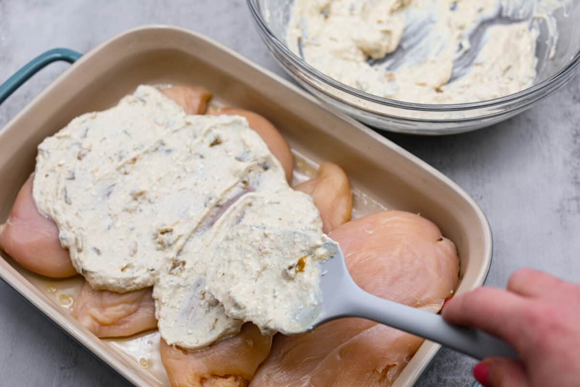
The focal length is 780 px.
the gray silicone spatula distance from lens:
480 mm
